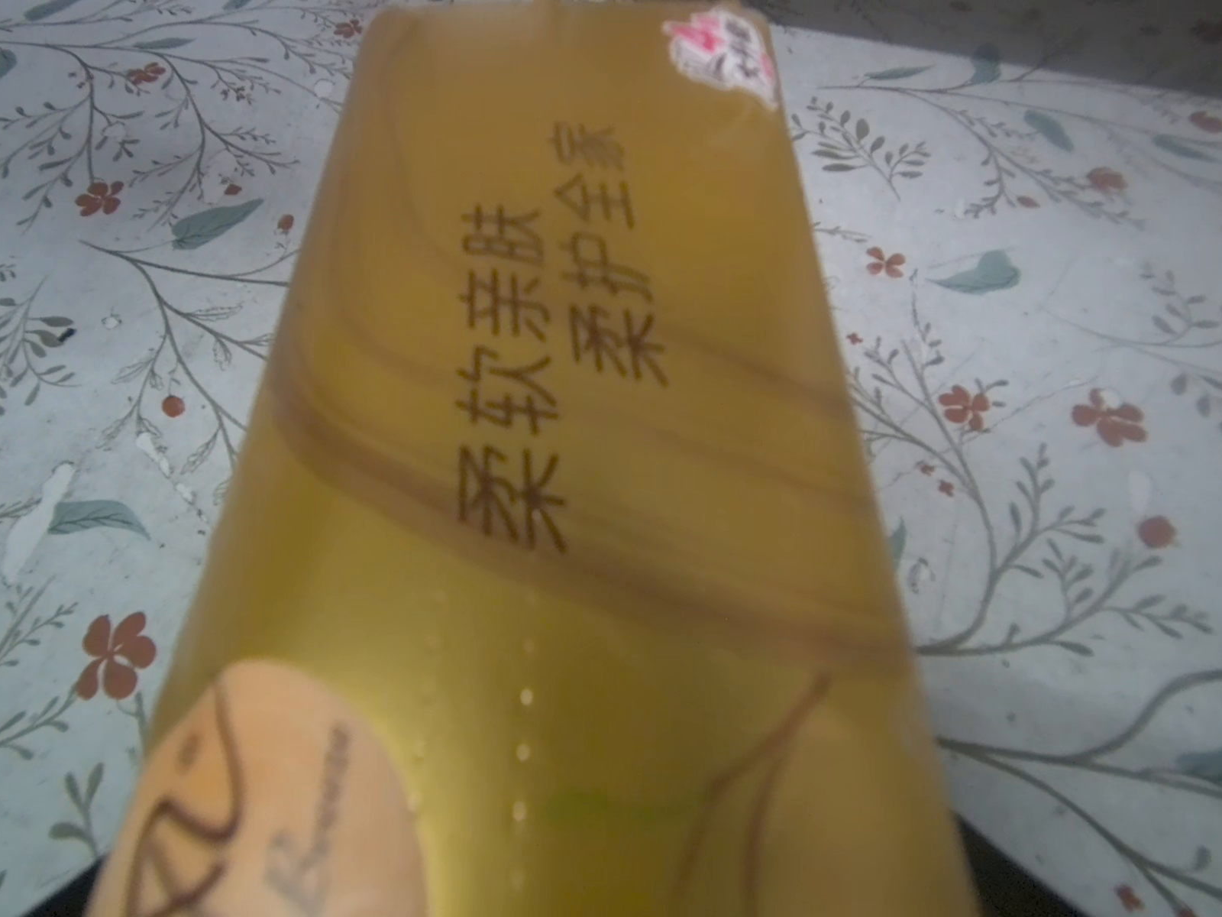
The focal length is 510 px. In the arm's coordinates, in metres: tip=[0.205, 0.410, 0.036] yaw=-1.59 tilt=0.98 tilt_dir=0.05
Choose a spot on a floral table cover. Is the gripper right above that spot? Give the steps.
Floral table cover: at (77, 154)
Going straight down, the gripper lands at: (562, 746)
Error right in the image ≈ -0.195 m
Error up in the image ≈ 0.193 m
Image right, in the arm's axes = (cos(yaw), sin(yaw)) = (cos(-1.59), sin(-1.59)) = (-0.019, -1.000)
Image up, in the arm's axes = (-sin(yaw), cos(yaw)) = (1.000, -0.019)
Move = error right × image right + error up × image up = -0.195 × (-0.019, -1.000) + 0.193 × (1.000, -0.019) = (0.197, 0.191) m
Target = tip + move = (0.205, 0.410) + (0.197, 0.191) = (0.402, 0.601) m
Distance to move = √(0.197² + 0.191²) = 0.274 m
Lined up (within 0.02 m)? 0.274 ≥ 0.02, so no
